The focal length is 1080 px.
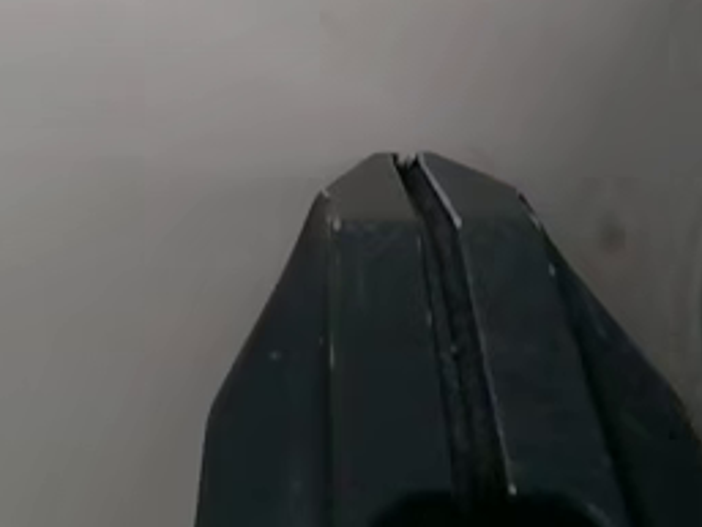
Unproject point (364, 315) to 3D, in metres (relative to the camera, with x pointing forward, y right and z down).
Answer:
(0.069, 0.001, 0.003)

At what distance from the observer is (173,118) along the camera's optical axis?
0.352ft

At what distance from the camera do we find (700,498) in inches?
2.59

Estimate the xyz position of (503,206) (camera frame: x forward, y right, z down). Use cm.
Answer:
(8.0, 1.1, -0.4)

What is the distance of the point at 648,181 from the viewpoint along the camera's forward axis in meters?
0.102

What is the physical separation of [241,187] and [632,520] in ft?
0.179

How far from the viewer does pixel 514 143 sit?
0.345 feet

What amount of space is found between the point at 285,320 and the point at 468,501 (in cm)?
1.7

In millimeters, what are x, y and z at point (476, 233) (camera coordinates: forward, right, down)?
(77, 9, -2)

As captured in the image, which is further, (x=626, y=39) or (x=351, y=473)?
(x=626, y=39)

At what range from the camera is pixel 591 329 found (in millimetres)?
73

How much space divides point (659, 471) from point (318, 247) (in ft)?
0.089

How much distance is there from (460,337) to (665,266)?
3.7cm

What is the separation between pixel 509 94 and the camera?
107mm

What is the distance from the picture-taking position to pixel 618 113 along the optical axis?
105mm

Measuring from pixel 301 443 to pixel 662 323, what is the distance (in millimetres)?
46

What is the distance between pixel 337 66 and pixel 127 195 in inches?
0.97

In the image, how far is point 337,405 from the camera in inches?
2.51

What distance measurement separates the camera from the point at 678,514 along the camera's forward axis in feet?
0.211

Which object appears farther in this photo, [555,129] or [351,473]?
[555,129]
